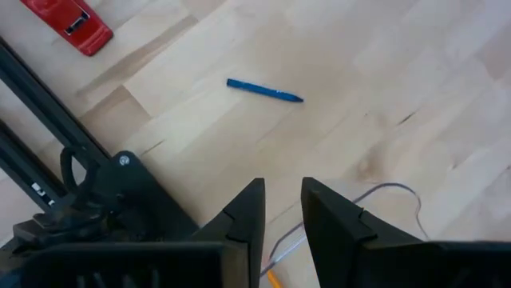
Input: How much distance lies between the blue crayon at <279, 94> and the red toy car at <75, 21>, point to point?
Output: My estimate is 21.1 centimeters.
